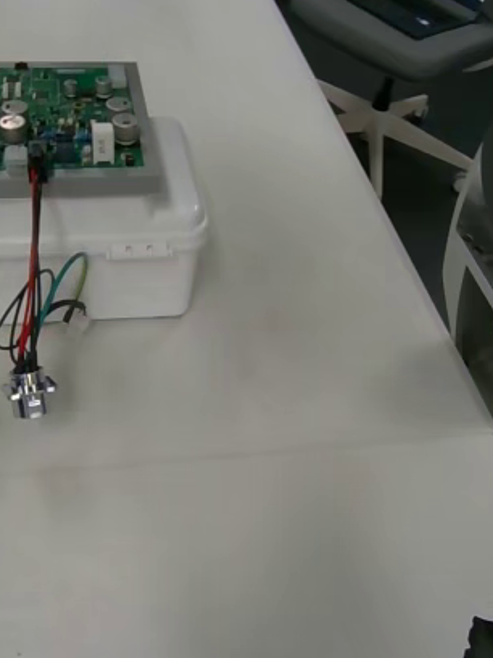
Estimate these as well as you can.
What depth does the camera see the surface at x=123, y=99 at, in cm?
It's about 46.0 cm away.
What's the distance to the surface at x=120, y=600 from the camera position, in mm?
I'd estimate 382 mm.
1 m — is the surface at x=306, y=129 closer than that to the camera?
Yes.
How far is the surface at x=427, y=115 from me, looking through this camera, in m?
Roughly 2.380 m.
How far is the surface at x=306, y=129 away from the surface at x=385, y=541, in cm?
Estimated: 53.0 cm.
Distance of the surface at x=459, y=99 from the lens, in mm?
Depth: 2507 mm.
